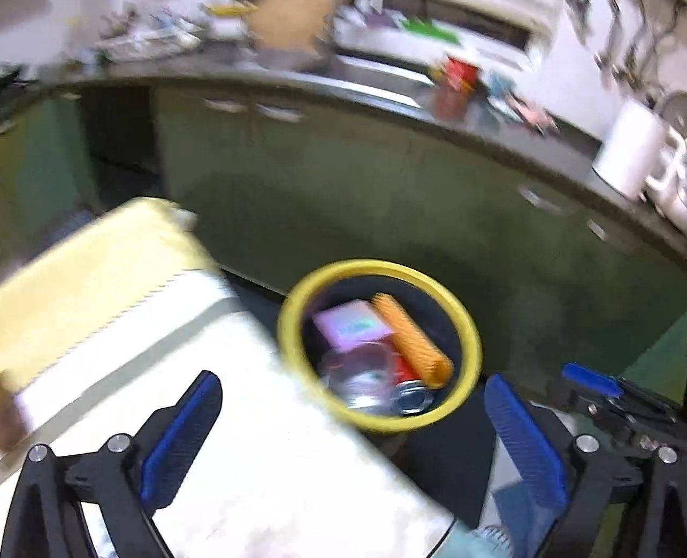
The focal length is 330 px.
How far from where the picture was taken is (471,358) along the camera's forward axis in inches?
14.54

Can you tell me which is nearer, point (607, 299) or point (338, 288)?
point (338, 288)

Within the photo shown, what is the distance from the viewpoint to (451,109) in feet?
2.28

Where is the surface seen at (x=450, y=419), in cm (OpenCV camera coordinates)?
(36.2, 47.9, 100.8)

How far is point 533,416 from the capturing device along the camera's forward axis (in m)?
0.08

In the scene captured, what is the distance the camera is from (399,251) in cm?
85.7

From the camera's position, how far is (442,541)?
0.18m

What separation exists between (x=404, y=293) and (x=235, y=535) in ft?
1.25

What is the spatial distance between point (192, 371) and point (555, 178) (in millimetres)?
701

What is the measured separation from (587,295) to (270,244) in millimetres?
946

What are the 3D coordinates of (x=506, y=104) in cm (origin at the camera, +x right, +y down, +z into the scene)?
(49.2, -53.4, 81.0)

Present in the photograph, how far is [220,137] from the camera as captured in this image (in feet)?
2.71

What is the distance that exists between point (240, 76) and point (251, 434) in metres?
0.80

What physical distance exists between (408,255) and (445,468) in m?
0.67

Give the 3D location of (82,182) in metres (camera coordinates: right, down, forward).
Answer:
(-1.420, -0.529, 1.308)

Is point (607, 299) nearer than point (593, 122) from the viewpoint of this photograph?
Yes

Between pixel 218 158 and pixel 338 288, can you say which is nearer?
pixel 338 288

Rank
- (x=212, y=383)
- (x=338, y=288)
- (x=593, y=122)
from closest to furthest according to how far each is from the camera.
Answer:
1. (x=212, y=383)
2. (x=338, y=288)
3. (x=593, y=122)

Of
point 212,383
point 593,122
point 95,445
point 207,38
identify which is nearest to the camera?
point 212,383

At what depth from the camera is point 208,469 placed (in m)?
0.20

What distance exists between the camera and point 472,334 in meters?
0.39

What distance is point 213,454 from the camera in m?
0.21

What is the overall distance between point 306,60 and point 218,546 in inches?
46.61
